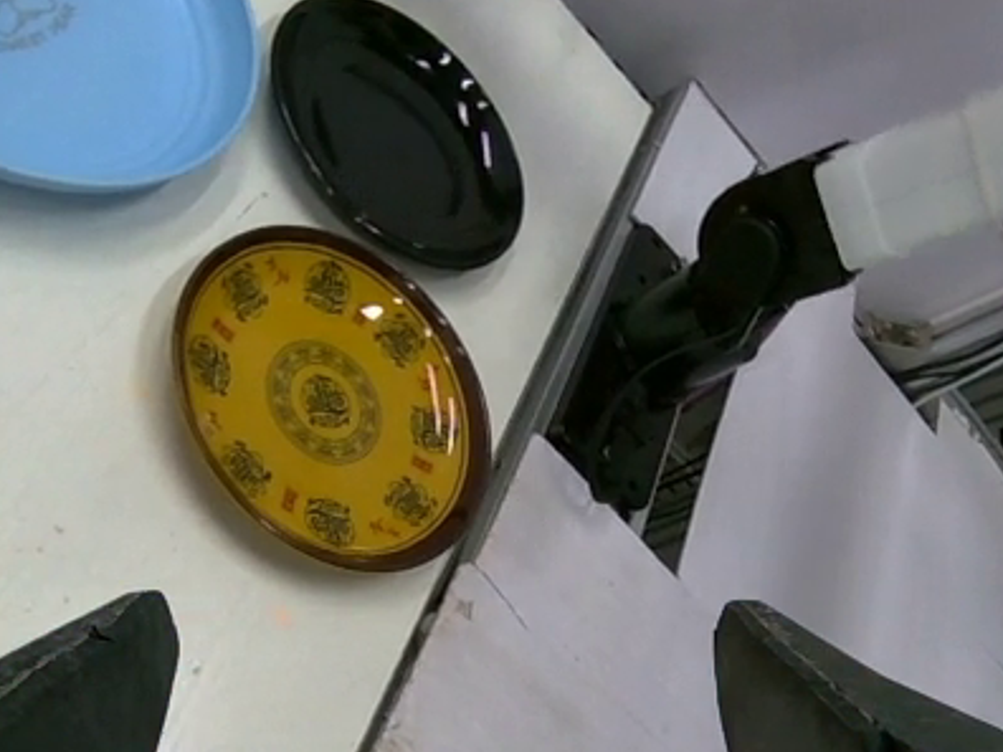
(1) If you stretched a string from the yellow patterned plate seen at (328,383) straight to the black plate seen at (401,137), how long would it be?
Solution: 6.2 inches
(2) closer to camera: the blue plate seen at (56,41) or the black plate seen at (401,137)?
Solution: the blue plate
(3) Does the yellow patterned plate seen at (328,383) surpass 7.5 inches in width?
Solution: no
